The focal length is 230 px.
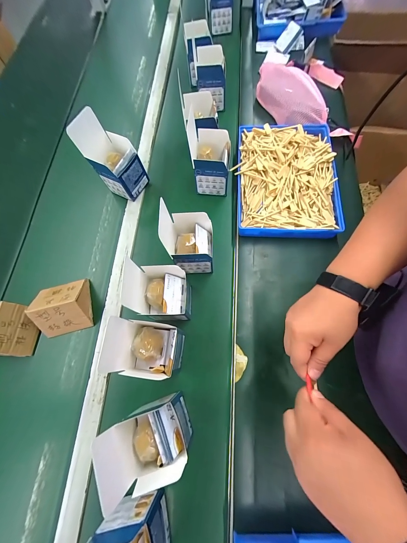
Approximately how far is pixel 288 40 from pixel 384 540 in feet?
3.72

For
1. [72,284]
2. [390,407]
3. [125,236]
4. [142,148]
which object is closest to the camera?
[390,407]

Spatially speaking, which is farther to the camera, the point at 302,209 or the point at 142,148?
the point at 142,148

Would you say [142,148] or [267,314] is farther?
[142,148]

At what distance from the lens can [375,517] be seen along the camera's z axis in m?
0.19

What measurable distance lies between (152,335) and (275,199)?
415 mm

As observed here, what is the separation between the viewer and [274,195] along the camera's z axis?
54.4cm

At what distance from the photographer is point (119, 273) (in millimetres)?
541

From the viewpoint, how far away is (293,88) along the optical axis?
0.61 meters

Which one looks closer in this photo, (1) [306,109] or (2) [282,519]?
(2) [282,519]

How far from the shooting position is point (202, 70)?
60.1cm

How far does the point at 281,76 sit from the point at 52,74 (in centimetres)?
103.7

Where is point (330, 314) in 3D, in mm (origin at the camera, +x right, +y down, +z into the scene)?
(171, 57, 303)

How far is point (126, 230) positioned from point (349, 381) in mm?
597

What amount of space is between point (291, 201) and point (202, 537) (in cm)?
67.3

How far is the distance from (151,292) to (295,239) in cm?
35.6

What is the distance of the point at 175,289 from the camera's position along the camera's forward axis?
45.2cm

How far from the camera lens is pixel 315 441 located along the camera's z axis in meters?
0.23

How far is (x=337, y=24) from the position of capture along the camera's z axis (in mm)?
751

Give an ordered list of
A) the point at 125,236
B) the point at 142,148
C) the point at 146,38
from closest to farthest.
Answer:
the point at 125,236
the point at 142,148
the point at 146,38

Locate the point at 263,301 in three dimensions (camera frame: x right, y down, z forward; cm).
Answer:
(13.3, 6.7, 49.9)

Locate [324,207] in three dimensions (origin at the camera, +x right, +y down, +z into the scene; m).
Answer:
(0.277, -0.147, 0.517)

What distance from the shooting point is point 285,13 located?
76.0cm
